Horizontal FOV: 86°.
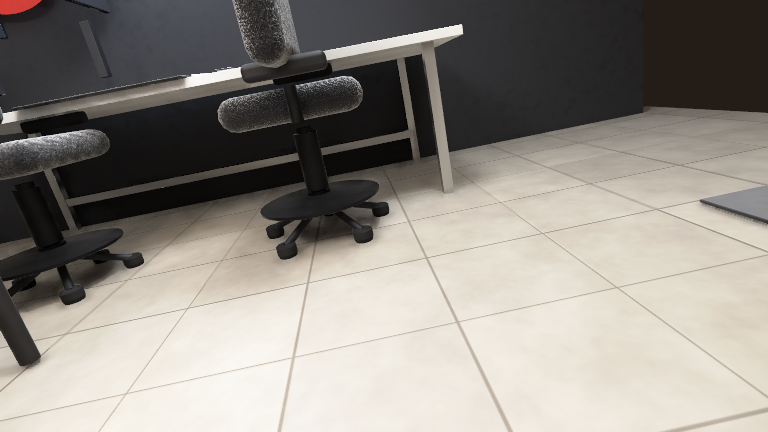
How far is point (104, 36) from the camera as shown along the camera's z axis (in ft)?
8.682

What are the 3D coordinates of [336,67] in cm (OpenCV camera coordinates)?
(-27.7, -86.6, 241.9)

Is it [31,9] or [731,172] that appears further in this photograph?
[31,9]

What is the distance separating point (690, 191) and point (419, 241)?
99.2 centimetres

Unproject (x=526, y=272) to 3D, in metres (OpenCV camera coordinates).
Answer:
(0.400, 0.159, 1.163)

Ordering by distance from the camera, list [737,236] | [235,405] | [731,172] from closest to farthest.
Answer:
[235,405] < [737,236] < [731,172]

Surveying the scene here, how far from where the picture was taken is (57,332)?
1.369 m

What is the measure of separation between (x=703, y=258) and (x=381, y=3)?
240.2 cm

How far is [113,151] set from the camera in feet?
9.359

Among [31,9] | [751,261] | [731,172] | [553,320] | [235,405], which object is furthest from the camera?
[31,9]

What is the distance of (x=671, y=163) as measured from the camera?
1840mm

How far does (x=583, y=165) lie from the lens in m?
2.071

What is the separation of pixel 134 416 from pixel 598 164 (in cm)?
207.7

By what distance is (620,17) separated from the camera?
113.92 inches

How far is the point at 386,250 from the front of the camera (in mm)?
1506

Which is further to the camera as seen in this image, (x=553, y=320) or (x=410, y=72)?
(x=410, y=72)

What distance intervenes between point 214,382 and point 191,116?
2.348m

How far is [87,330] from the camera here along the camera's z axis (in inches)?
52.76

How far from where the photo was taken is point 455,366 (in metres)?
0.852

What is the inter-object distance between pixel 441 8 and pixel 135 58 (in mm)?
2036

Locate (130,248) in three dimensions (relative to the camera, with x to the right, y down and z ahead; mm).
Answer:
(-1338, 172, 2189)

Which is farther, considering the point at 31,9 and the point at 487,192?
the point at 31,9

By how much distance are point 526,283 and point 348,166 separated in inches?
82.45
